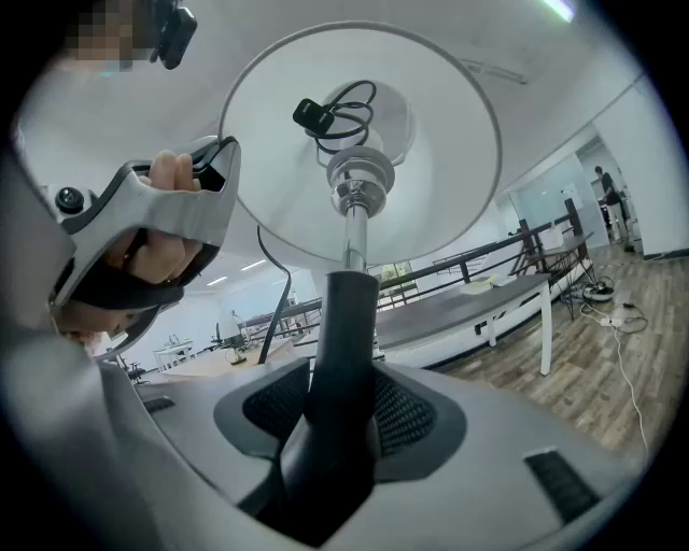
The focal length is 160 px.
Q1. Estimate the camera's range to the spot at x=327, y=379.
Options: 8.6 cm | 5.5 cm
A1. 8.6 cm

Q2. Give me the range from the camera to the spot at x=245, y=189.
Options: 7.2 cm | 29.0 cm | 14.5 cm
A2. 14.5 cm

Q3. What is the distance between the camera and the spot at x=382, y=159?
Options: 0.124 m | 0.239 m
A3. 0.124 m

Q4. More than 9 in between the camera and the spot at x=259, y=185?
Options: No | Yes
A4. No

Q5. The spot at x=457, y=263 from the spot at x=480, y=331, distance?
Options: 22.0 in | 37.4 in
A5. 37.4 in

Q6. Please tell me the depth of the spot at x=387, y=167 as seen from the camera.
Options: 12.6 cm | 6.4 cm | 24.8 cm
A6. 12.6 cm

